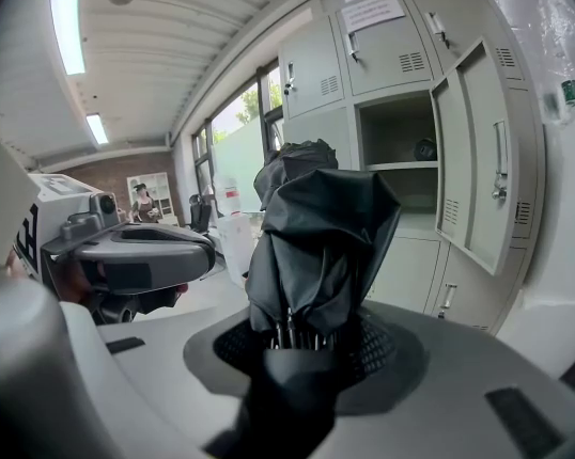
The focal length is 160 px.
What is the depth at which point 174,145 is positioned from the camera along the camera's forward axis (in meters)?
3.40

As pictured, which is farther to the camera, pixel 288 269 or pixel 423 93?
pixel 423 93

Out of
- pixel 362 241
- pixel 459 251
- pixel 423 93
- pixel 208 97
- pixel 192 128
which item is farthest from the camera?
pixel 192 128

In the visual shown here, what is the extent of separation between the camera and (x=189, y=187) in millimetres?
3354

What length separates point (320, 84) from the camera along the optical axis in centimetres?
45.8

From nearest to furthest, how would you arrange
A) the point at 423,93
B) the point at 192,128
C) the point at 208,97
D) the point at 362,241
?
the point at 362,241 < the point at 423,93 < the point at 208,97 < the point at 192,128

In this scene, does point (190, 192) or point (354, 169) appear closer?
point (354, 169)

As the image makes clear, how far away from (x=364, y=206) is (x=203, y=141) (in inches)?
152.72

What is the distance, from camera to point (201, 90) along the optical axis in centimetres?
179.9

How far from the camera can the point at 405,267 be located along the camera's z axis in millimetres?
464

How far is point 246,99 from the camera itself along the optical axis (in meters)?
1.86

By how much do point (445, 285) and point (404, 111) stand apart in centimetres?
66.8

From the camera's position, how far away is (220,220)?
64.84 inches

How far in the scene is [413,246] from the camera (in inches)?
16.83

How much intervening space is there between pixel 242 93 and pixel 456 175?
266.8cm

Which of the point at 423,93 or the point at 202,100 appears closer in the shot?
the point at 423,93

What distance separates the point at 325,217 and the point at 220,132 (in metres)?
3.19

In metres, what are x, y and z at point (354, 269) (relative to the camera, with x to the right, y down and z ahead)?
(0.033, 0.021, 0.076)

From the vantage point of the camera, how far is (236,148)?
2241 mm

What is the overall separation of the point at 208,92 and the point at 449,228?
9.924 feet

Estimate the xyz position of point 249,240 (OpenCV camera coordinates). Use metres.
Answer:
(-0.422, 0.127, 1.802)

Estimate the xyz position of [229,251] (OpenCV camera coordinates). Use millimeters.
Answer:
(-631, 241, 1738)
